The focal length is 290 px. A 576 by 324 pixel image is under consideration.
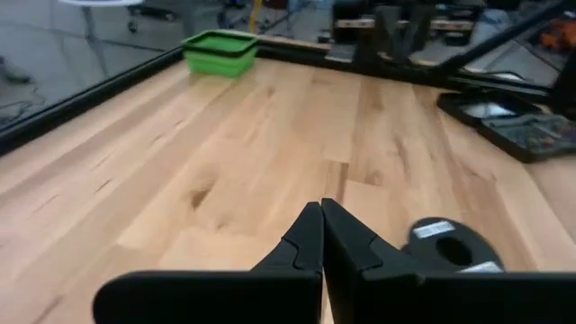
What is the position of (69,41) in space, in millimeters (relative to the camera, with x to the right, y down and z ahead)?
(-2311, -1290, 3019)

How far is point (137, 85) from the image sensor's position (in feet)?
1.610

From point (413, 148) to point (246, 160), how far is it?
9.08 inches

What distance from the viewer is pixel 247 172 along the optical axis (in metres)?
0.329

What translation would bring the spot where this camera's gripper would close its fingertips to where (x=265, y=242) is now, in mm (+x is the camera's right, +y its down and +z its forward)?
(-32, 48, 144)

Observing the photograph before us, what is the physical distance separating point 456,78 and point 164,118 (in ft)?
1.881

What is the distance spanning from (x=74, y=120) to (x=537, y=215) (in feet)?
1.884

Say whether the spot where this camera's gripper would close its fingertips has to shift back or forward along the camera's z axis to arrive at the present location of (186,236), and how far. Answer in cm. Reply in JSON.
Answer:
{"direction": "forward", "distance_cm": 14.2}

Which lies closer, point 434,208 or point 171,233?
point 171,233

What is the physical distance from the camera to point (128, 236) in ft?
0.807

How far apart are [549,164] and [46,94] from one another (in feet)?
9.158

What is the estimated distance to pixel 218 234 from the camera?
256mm

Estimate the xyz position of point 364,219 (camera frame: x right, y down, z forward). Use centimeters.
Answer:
(7.3, 5.3, 28.8)

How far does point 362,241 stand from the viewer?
72mm

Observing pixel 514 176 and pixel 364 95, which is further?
pixel 364 95

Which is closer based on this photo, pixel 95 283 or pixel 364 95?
pixel 95 283

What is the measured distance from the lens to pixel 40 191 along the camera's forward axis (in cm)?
27.8

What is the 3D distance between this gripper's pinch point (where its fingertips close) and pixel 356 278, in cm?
4.8

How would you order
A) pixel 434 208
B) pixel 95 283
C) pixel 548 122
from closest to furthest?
pixel 95 283
pixel 434 208
pixel 548 122

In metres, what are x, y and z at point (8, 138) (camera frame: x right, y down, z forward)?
(-0.317, -0.030, 0.325)

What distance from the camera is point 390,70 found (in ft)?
1.995

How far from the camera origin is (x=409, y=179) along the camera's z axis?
0.346 m

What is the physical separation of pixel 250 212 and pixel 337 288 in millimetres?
210

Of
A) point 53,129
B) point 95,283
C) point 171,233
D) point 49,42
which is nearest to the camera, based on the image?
point 95,283

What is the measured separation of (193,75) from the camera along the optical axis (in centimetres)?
55.1

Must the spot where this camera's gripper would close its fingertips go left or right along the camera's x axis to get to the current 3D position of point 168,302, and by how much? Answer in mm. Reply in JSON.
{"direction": "left", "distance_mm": 25}

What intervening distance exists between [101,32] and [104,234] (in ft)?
13.380
